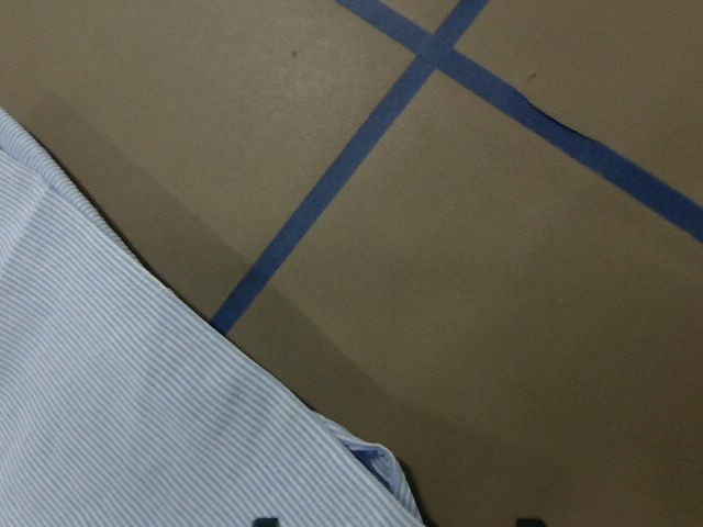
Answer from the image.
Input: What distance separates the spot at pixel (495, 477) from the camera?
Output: Approx. 17.6 cm
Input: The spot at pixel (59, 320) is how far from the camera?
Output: Approx. 22.4 cm
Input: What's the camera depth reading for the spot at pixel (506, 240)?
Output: Approx. 18.5 cm
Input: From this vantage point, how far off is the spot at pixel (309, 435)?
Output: Approx. 18.5 cm
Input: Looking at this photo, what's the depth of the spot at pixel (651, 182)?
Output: Approx. 17.3 cm
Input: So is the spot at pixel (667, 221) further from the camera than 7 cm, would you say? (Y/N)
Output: Y
